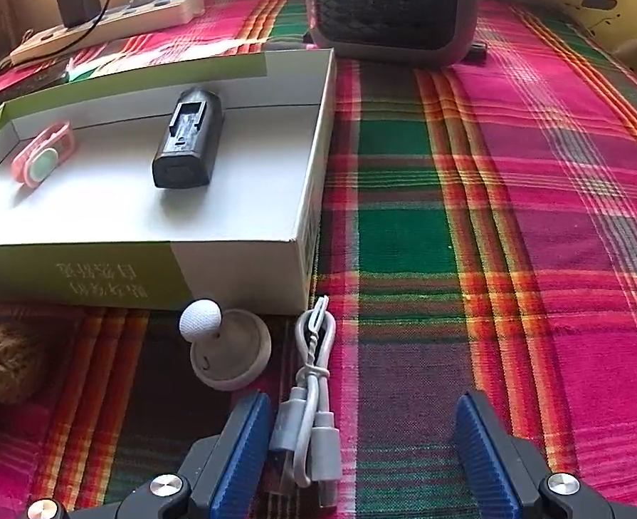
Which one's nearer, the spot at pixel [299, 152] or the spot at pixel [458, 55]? The spot at pixel [299, 152].
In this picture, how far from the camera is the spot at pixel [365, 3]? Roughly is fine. 250 millimeters.
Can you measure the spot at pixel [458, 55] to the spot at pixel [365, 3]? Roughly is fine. 70 millimeters.
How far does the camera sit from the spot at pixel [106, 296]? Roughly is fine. 149 millimeters.
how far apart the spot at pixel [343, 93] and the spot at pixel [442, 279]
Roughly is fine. 151 millimeters.
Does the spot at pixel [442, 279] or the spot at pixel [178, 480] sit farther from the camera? The spot at pixel [442, 279].
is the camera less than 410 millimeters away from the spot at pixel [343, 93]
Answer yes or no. Yes.
